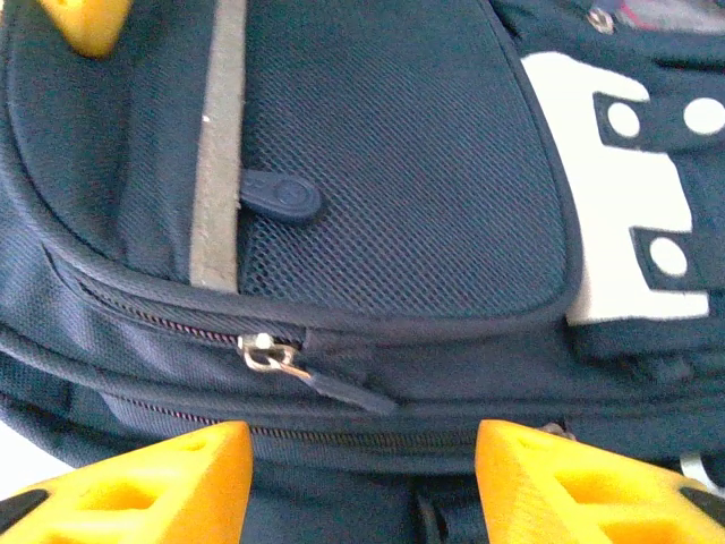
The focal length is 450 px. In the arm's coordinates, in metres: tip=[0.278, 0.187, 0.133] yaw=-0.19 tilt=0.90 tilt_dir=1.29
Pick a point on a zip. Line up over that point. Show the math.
Zip: pixel (265, 354)
Going straight down, the gripper lands at: (350, 455)
Error right in the picture ~ -0.023 m
Error up in the picture ~ 0.021 m
Picture right, in the arm's axes = (cos(yaw), sin(yaw)) = (cos(-0.19), sin(-0.19)) = (0.982, -0.189)
Picture up, in the arm's axes = (-sin(yaw), cos(yaw)) = (0.189, 0.982)
Move = error right * picture right + error up * picture up = -0.023 * (0.982, -0.189) + 0.021 * (0.189, 0.982) = (-0.019, 0.025) m
Goal = tip + move = (0.278, 0.187) + (-0.019, 0.025) = (0.259, 0.212) m
Length of the move = sqrt((-0.019)**2 + 0.025**2) = 0.031 m
Lined up before the move (within 0.02 m)? 0.031 >= 0.02, so no
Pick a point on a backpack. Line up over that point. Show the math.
Backpack: pixel (313, 221)
Going straight down, the gripper lands at: (350, 455)
Error right in the picture ~ -0.014 m
Error up in the picture ~ 0.055 m
Picture right, in the arm's axes = (cos(yaw), sin(yaw)) = (cos(-0.19), sin(-0.19)) = (0.982, -0.189)
Picture up, in the arm's axes = (-sin(yaw), cos(yaw)) = (0.189, 0.982)
Move = error right * picture right + error up * picture up = -0.014 * (0.982, -0.189) + 0.055 * (0.189, 0.982) = (-0.003, 0.057) m
Goal = tip + move = (0.278, 0.187) + (-0.003, 0.057) = (0.275, 0.244) m
Length of the move = sqrt((-0.003)**2 + 0.057**2) = 0.057 m
Lined up before the move (within 0.02 m)? 0.057 >= 0.02, so no
